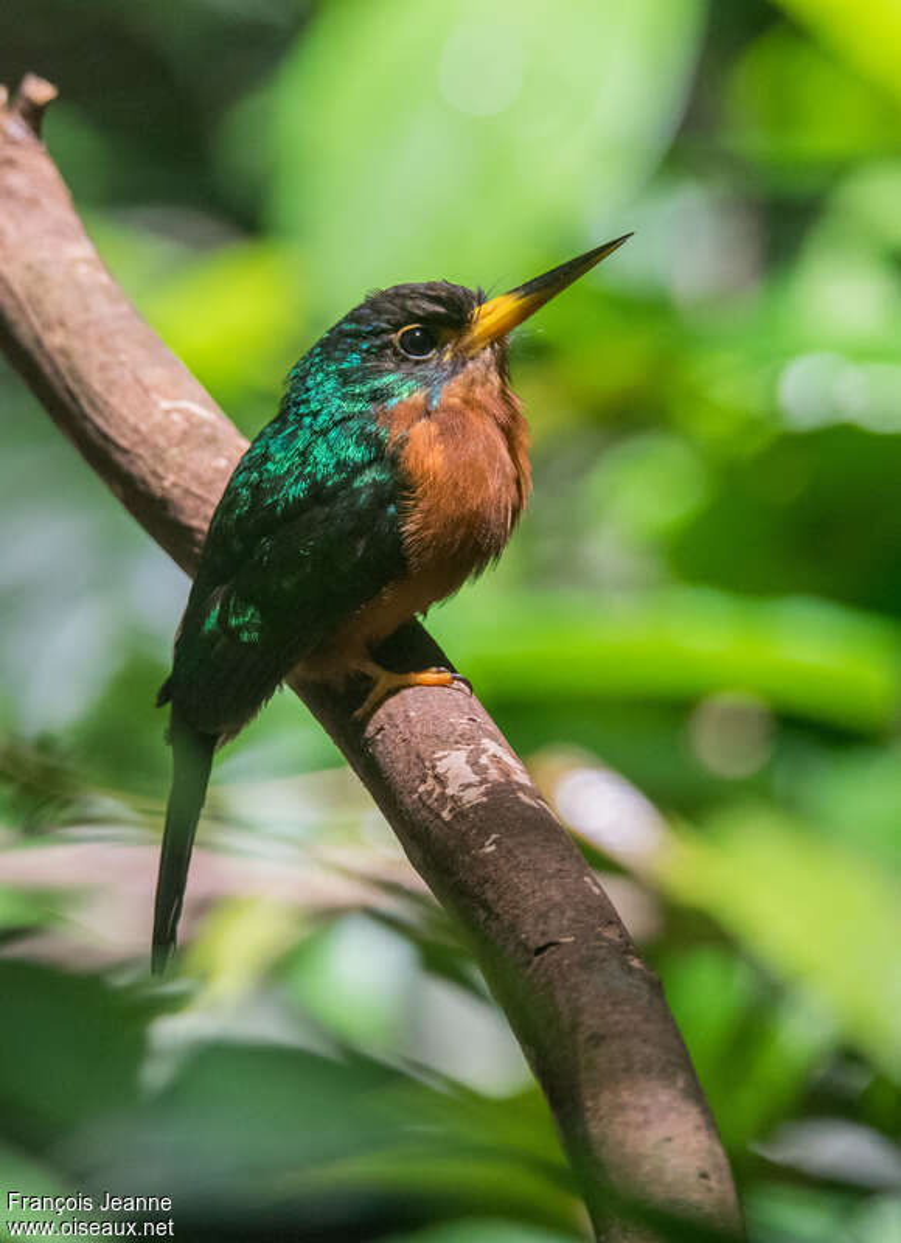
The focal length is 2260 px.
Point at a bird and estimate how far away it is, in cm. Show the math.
Pixel: (351, 519)
Endpoints: (153, 967), (619, 240)
Span in the image = √((619 − 153)² + (967 − 240)²) = 864 px
Physical span ≈ 16.8 cm
Distance = focal length × physical span / span in the image = 2260 × 16.8 / 864 = 43.9 cm
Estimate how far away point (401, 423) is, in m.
0.454
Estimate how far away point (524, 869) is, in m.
0.333
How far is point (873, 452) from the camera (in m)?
0.576
